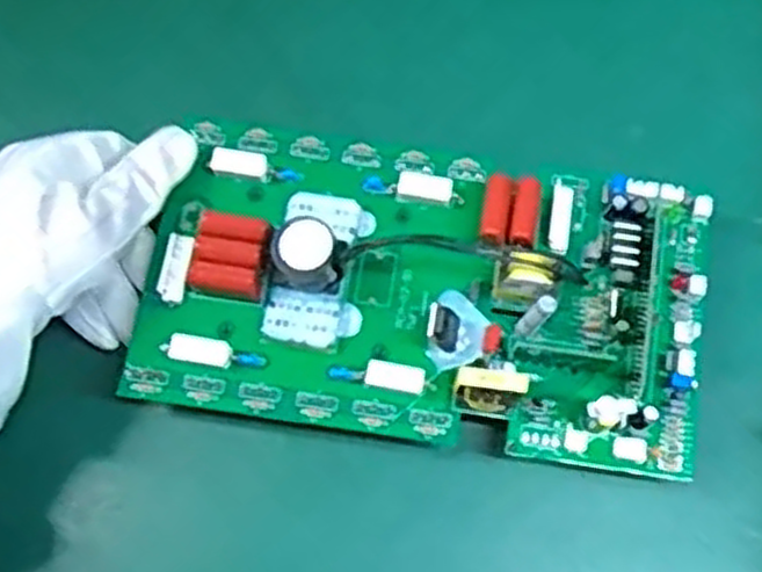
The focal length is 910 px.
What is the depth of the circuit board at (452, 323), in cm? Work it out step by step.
Edges: (150, 259), (702, 338)
True size ≈ 22.3 cm
Apparent size = √((702 − 150)² + (338 − 259)²) = 558 px
Distance from the camera = focal length × true size ÷ apparent size = 910 × 22.3 ÷ 558 = 36.4 cm
